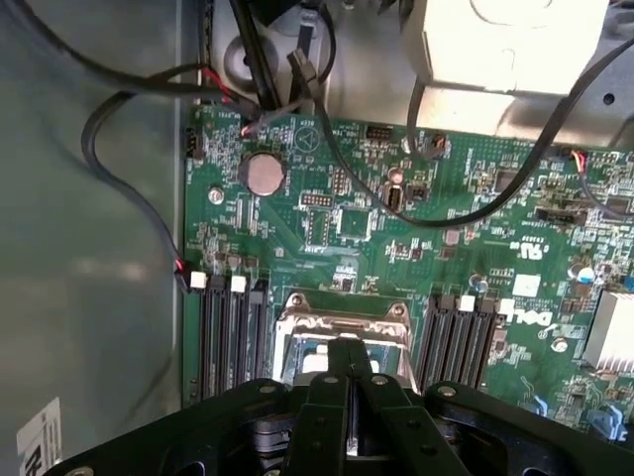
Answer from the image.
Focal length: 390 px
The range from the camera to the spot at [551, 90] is 10.9 centimeters.
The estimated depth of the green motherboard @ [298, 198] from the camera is 20.2 centimeters.
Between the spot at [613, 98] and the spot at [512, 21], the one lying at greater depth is the spot at [613, 98].
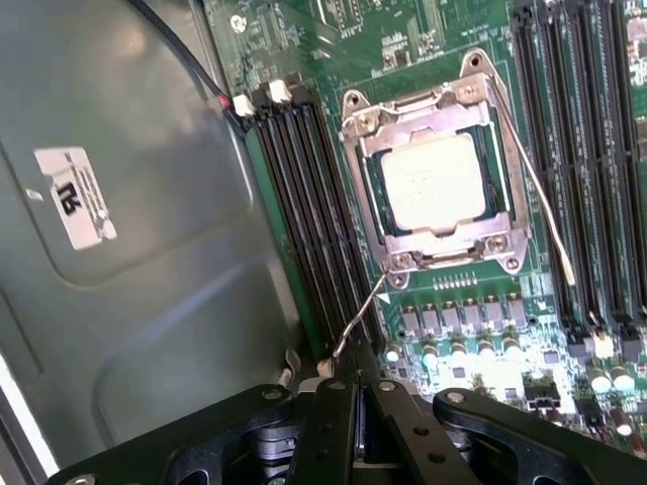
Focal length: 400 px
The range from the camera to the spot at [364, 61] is 18.6 centimeters.
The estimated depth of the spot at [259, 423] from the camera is 9.5 centimeters.
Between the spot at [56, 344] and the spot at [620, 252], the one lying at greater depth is the spot at [620, 252].
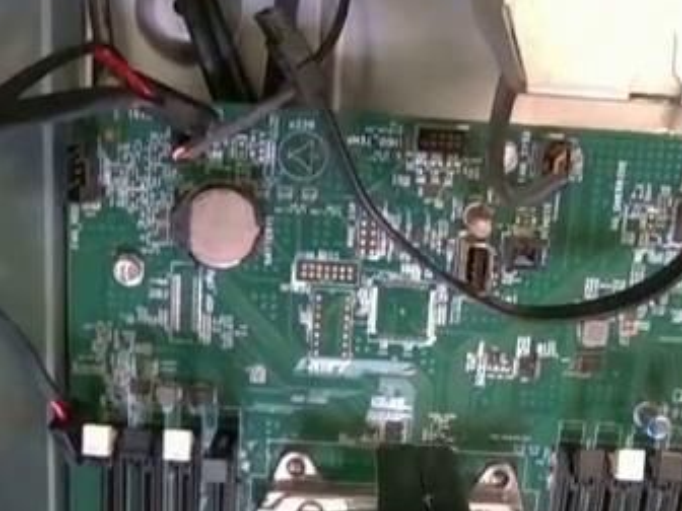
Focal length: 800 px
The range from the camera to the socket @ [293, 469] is 22.3 centimeters.
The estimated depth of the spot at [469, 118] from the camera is 21.4 centimeters.
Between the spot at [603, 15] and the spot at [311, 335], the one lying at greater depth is the spot at [311, 335].
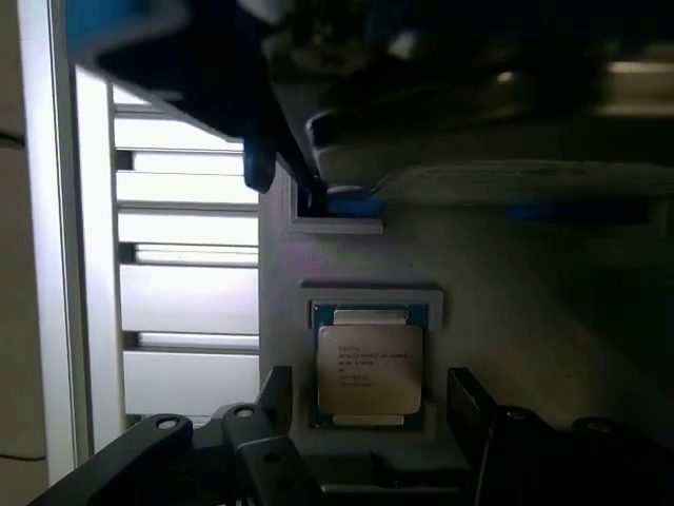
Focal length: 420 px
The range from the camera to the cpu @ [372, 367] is 16.3 centimeters.
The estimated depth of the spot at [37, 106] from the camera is 16.8 centimeters.
